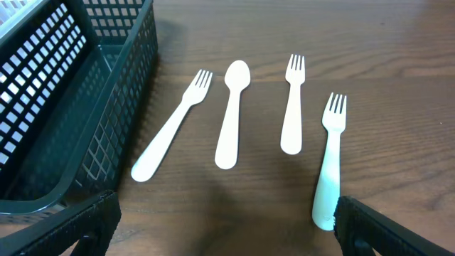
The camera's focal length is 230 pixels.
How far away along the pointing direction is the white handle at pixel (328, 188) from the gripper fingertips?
The white handle at pixel (328, 188): 0.103 metres.
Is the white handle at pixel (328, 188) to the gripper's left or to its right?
The answer is right.
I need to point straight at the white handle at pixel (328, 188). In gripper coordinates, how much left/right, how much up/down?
Move 0.097 metres to the right and 0.073 metres down.
